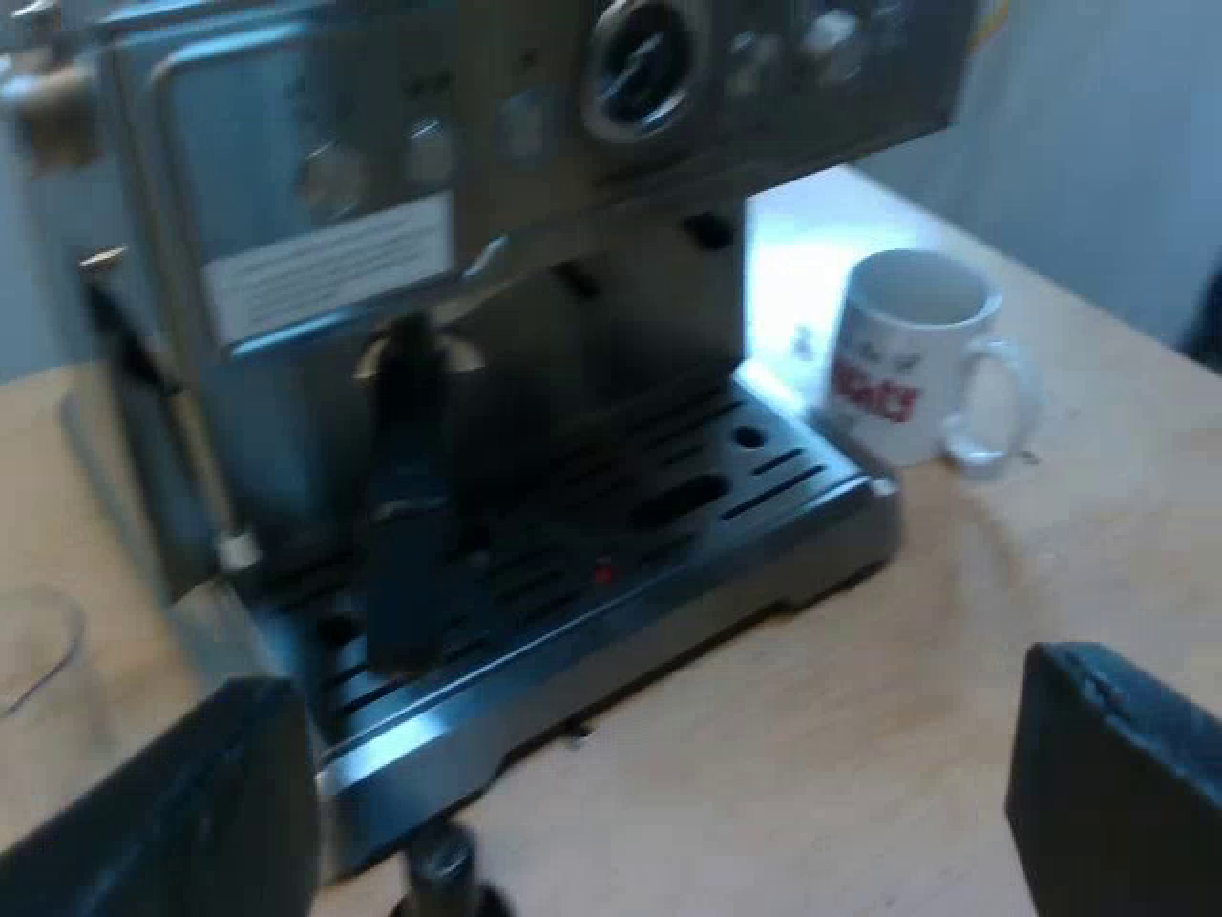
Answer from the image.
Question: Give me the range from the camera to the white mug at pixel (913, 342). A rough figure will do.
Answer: 0.59 m

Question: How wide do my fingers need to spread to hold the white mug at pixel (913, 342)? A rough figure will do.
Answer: 0.10 m

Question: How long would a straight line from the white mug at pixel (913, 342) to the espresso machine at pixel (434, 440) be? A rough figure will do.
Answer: 0.32 m

